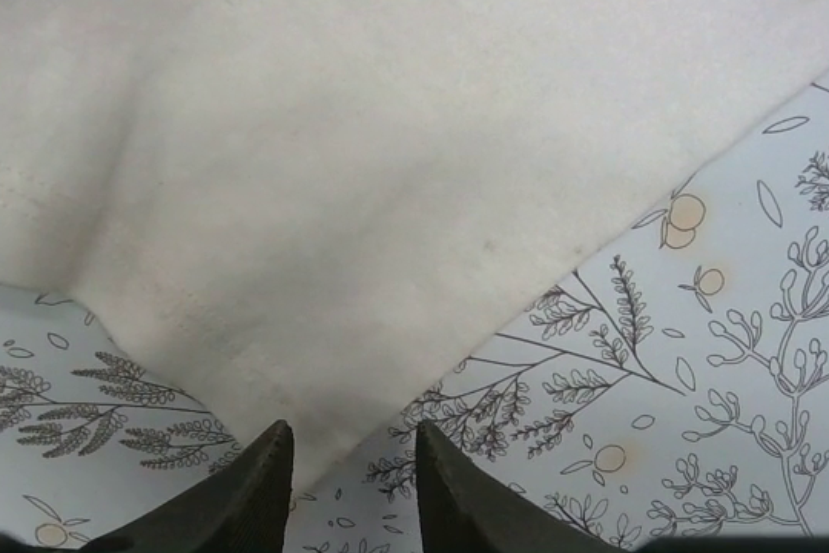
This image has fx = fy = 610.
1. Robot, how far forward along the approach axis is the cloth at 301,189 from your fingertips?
4.0 cm.
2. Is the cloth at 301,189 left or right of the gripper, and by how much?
Should be 1.2 cm to the left.
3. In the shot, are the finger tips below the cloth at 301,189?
Yes.
